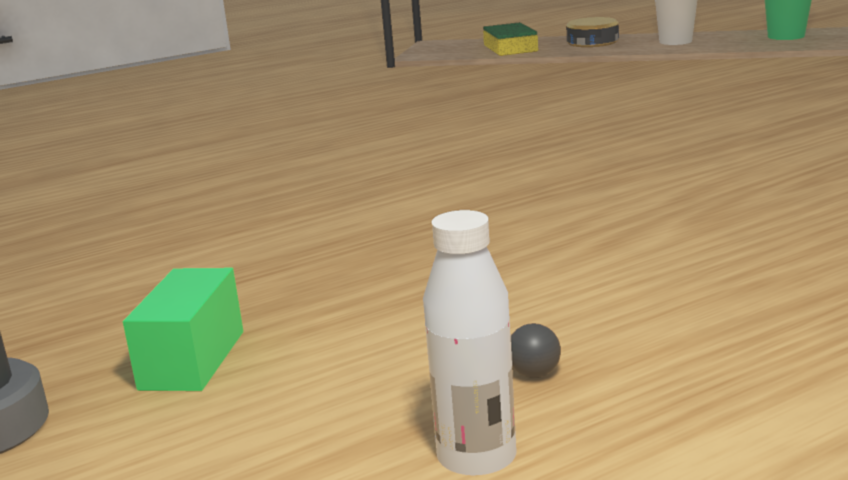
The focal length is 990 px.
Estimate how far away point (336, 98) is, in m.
1.456
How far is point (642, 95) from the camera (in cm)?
132.9
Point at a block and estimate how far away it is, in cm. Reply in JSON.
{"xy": [184, 329], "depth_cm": 65.9}
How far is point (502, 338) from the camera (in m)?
0.539
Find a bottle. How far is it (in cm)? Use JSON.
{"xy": [469, 349], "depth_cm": 53.2}
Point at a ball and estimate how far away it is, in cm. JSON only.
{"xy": [534, 350], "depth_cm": 63.7}
